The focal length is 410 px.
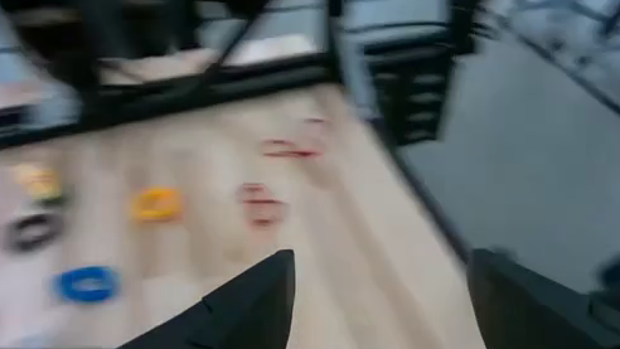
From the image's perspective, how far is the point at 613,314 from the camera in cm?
6.4

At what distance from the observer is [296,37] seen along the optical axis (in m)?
0.774

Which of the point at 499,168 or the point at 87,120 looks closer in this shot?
the point at 87,120

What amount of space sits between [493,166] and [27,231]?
5.695 feet

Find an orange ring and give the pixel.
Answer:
(158, 202)

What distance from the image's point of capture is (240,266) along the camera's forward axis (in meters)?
0.442

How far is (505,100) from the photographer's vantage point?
7.038 feet

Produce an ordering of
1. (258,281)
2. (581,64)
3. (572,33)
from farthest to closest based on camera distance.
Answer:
(572,33) > (581,64) > (258,281)

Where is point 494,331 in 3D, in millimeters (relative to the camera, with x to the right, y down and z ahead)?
(42, 36, 87)

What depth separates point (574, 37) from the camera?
8.535 feet

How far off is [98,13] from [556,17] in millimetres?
3282

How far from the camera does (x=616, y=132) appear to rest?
1919 mm

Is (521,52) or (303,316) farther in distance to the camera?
(521,52)

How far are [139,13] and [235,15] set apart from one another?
0.245 feet

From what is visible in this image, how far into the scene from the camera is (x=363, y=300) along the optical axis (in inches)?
15.92

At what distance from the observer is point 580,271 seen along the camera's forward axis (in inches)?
54.50

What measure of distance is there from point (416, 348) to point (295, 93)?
0.436 meters

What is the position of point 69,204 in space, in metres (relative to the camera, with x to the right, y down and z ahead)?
(-0.289, 0.037, 0.519)
